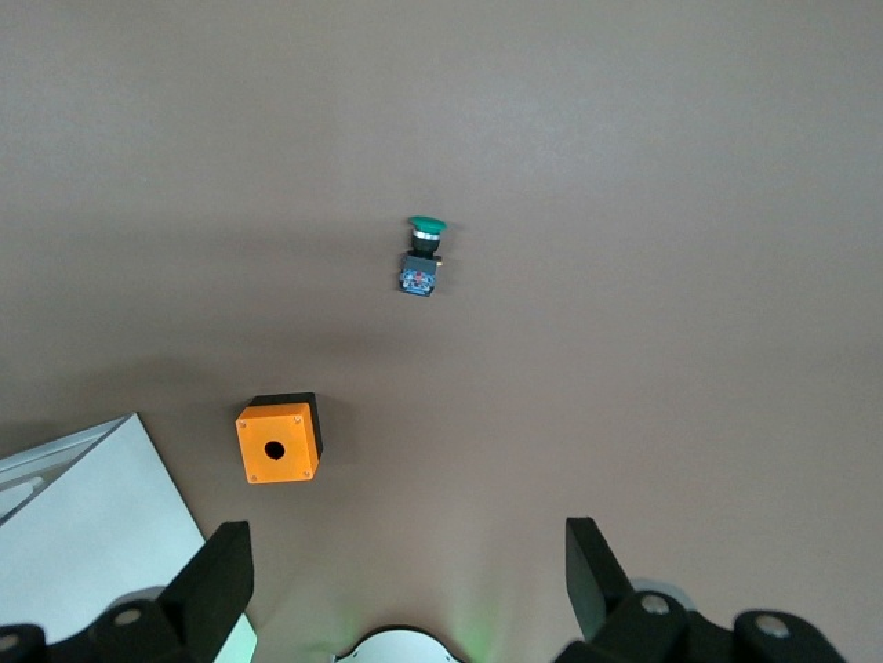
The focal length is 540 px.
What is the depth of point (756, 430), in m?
0.64
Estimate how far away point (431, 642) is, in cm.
70.5
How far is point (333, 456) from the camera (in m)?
0.64
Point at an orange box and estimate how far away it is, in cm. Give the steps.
Pixel: (278, 428)
Edge pixels: (276, 396), (283, 481)
Span in pixels = sqrt((283 - 276)^2 + (481 - 396)^2) = 85 px
True span: about 9.6 cm
Distance = focal length * true span / span in pixels = 540 * 9.6 / 85 = 61.0 cm
